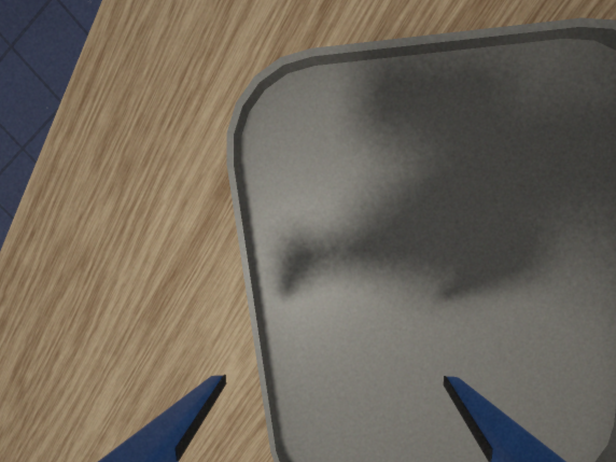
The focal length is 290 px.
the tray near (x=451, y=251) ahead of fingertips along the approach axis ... 0.057 m
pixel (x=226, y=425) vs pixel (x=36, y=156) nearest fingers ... Pixel (x=226, y=425)
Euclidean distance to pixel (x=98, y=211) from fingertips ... 0.168 m
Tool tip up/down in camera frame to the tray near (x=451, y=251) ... Up
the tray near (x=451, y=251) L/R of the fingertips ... Right
